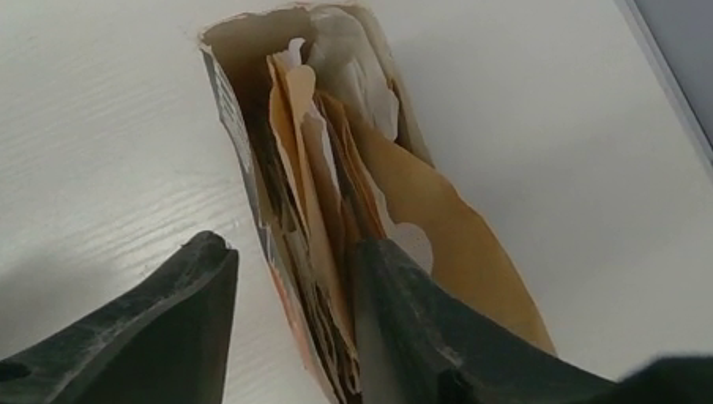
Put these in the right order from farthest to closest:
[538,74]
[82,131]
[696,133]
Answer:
[696,133]
[538,74]
[82,131]

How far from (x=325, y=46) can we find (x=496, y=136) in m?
0.173

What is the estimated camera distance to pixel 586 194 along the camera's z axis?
1.175 ft

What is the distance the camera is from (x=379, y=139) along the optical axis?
20.2 centimetres

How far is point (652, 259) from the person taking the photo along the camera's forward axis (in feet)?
1.180

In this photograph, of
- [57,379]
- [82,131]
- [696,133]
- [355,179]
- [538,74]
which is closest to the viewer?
[57,379]

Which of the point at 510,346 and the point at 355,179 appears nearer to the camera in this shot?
the point at 510,346

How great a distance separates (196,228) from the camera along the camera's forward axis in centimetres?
34.0

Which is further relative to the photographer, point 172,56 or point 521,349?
point 172,56

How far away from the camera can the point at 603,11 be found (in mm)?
363

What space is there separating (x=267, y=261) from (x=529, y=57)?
0.172m

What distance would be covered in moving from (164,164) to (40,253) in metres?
0.076

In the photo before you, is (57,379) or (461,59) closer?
(57,379)

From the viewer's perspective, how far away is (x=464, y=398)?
0.065 meters

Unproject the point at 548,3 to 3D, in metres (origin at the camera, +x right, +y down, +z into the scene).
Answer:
(0.100, -0.105, 0.361)

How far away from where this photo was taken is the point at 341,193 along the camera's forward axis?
6.63 inches

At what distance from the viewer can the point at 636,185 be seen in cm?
36.1

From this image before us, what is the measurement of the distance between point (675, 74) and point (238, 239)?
26.7cm

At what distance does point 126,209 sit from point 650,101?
0.276m

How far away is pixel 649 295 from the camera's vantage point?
0.358 m

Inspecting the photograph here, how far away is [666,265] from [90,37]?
0.318m

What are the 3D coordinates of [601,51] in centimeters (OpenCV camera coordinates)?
(12.8, -7.9, 36.2)

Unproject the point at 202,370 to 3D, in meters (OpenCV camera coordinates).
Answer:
(-0.026, 0.028, 0.114)
